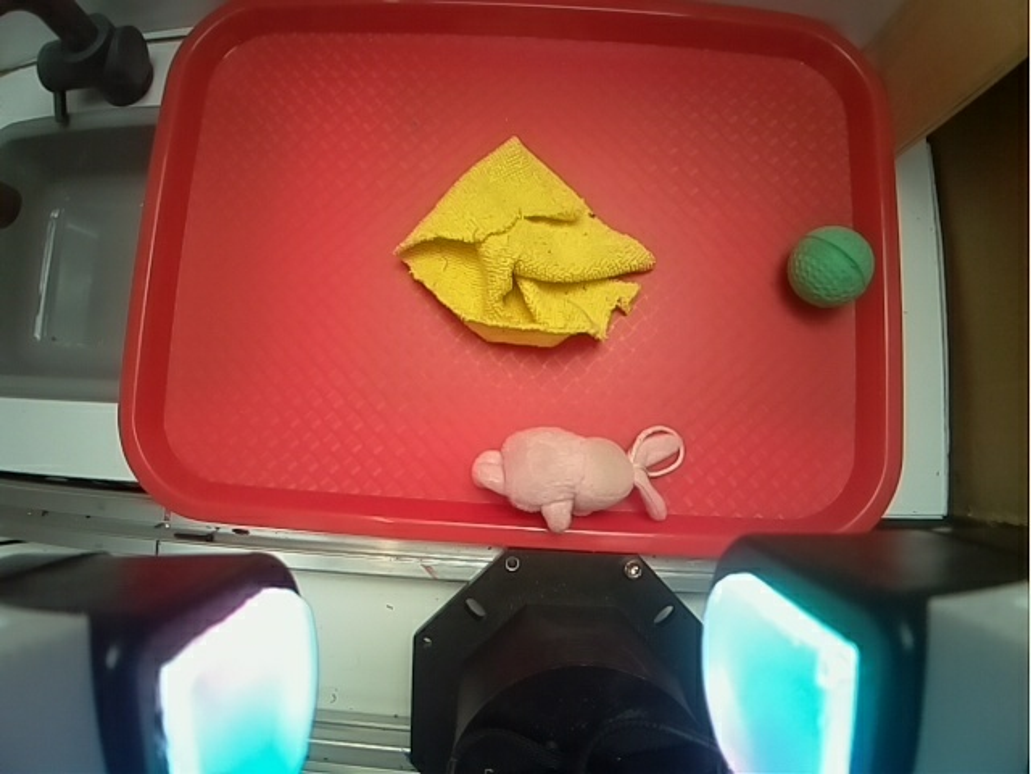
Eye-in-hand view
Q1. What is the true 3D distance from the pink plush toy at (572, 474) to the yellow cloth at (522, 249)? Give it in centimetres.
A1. Somewhere around 12.2 centimetres.

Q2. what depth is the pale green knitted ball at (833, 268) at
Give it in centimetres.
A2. About 25.9 centimetres from the camera.

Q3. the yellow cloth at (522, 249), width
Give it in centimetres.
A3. Best guess: 11.6 centimetres.

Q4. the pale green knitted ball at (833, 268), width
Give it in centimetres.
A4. roughly 4.2 centimetres

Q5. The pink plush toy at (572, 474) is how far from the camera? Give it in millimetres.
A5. The pink plush toy at (572, 474) sits about 250 millimetres away.

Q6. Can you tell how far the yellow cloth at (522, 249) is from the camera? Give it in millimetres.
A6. I'd say 284 millimetres.

